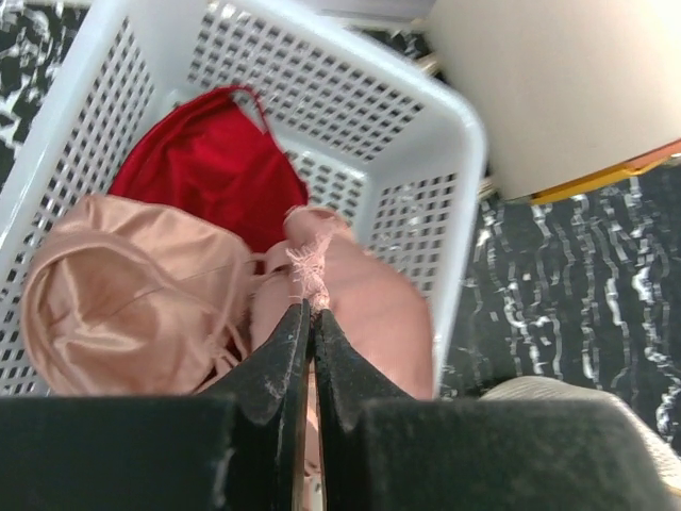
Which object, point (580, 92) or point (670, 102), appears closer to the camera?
point (670, 102)

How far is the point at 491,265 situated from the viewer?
1.510ft

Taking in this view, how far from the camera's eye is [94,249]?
0.236 metres

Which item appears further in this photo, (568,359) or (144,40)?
(568,359)

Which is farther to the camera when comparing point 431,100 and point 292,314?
point 431,100

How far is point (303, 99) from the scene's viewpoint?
0.350m

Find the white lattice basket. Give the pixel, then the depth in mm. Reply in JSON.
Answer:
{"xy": [454, 128], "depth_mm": 338}

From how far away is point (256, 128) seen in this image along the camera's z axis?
346 millimetres

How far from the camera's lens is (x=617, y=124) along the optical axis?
0.928 ft

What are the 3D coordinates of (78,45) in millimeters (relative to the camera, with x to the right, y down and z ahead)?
(-140, -112, 237)

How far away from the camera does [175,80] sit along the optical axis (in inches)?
13.25

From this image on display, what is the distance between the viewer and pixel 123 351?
26.2cm

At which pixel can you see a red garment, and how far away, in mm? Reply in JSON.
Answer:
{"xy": [209, 160], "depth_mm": 333}

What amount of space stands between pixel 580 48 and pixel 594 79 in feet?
0.067

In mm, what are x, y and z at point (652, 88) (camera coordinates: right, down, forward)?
(176, -94, 267)

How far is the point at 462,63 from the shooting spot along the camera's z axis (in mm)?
367

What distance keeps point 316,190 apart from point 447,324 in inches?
6.40

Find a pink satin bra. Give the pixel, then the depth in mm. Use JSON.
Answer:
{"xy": [130, 297], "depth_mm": 259}

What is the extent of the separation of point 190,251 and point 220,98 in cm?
13.3

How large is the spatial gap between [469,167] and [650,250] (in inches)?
14.22
